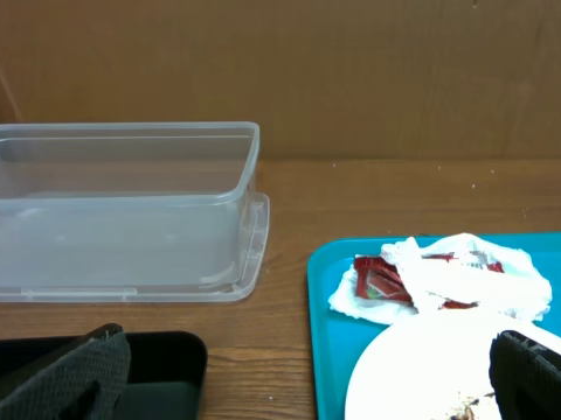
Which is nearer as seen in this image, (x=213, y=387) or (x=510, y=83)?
(x=213, y=387)

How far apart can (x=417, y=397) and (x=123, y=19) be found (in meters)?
0.57

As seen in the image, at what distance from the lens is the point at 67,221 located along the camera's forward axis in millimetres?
322

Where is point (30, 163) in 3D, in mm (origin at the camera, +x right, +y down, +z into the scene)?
(-306, -57, 491)

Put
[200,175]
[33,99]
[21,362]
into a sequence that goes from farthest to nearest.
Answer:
[33,99], [200,175], [21,362]

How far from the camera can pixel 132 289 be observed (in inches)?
13.98

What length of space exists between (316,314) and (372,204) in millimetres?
219

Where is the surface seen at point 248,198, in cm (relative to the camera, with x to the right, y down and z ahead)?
(-3.0, -1.1, 36.5)

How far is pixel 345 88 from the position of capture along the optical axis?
1.820ft

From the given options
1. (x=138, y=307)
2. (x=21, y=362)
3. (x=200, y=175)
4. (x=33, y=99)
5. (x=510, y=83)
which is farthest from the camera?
(x=33, y=99)

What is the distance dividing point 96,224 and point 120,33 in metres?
0.34

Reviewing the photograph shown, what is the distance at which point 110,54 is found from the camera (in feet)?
1.83

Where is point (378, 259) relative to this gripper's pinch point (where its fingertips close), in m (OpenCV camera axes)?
(0.075, 0.008, 0.218)

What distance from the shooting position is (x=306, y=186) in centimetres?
53.2

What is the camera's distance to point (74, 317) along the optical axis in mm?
336

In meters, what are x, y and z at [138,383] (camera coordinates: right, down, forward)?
(-0.100, 0.123, 0.276)

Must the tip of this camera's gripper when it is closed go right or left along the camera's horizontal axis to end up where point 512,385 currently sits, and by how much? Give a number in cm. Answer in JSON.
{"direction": "right", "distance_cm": 4.6}

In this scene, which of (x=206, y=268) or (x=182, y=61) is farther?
(x=182, y=61)

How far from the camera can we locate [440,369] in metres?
0.25

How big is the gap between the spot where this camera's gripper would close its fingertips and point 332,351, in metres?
0.21

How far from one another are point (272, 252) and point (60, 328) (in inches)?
7.77

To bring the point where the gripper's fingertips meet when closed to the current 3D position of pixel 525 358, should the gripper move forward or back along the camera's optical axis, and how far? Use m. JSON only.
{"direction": "back", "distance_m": 0.018}

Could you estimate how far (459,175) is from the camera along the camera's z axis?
1.785ft

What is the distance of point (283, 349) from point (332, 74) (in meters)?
0.40

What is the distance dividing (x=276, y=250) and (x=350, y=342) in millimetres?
143

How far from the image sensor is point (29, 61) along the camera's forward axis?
0.57 metres
